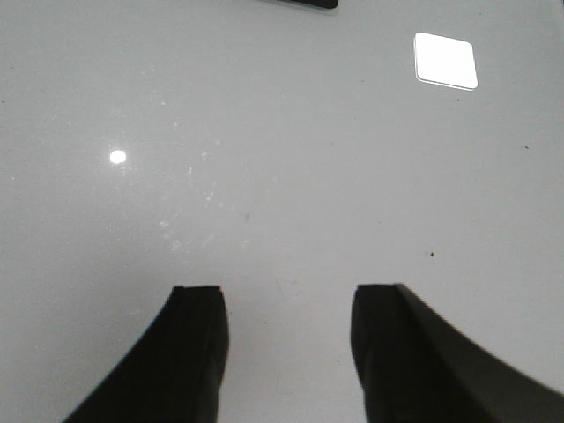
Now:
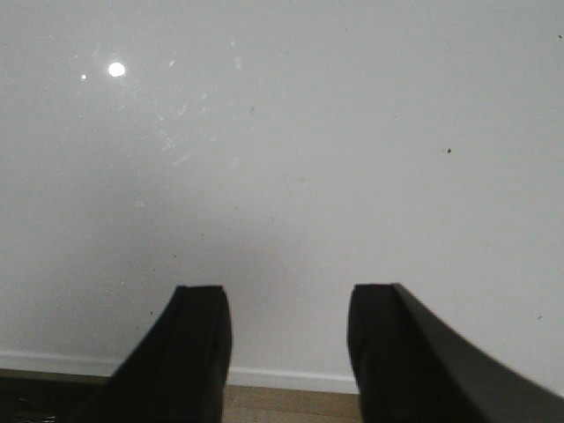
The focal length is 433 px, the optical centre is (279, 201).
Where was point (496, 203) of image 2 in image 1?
[480, 305]
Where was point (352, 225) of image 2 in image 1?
[342, 328]
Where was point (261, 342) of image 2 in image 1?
out of view
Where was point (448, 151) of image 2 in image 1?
[431, 254]
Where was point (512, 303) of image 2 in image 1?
hidden
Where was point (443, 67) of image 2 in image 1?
[421, 177]
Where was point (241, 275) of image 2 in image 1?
[235, 381]
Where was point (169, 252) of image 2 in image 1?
hidden
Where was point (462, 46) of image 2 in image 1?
[437, 158]
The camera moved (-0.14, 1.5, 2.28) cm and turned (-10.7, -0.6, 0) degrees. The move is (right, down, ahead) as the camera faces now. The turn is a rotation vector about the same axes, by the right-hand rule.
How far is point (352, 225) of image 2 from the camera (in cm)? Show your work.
In image 1: (342, 328)
Lens distortion: small
With the camera's turn undone = (342, 328) rotated by (10.7, 0.6, 0) degrees = (344, 244)
Shift in y = 244 - 225 = 19 px
Pixels from centre = 244 - 201 = 43 px
Depth = (focal length * move down - pixels from centre * move ahead) / shift = (433 * 1.5 - 43 * 2.28) / 19 = (649.5 - 98.04) / 19 = 551.46 / 19 = 29.0 cm
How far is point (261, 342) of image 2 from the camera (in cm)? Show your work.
In image 1: out of view, so can't triangulate
Estimated depth: about 27.0 cm
